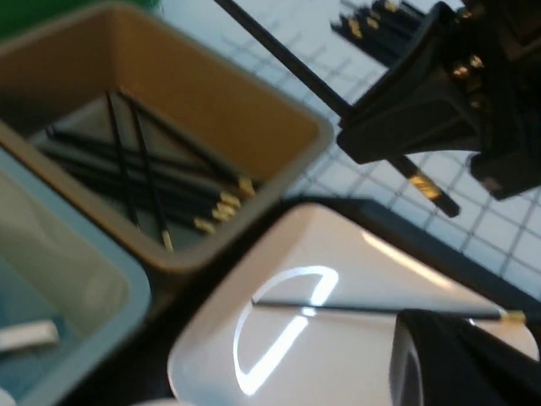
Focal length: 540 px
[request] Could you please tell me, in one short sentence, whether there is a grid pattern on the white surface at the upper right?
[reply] Yes, the white surface there has a grid pattern.
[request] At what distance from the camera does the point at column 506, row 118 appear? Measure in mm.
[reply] 202 millimeters.
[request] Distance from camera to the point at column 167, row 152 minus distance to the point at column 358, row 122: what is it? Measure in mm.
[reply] 301 millimeters.
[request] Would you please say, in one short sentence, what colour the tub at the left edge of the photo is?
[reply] The tub at the left edge is a muted blue-grey.
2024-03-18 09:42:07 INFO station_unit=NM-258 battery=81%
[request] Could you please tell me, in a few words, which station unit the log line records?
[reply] Station unit NM-258
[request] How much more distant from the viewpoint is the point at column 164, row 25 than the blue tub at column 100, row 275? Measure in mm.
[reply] 194 millimeters.
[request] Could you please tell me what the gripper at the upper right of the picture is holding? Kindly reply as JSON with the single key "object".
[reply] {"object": "chopstick"}
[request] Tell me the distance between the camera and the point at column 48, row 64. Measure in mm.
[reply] 529 millimeters.
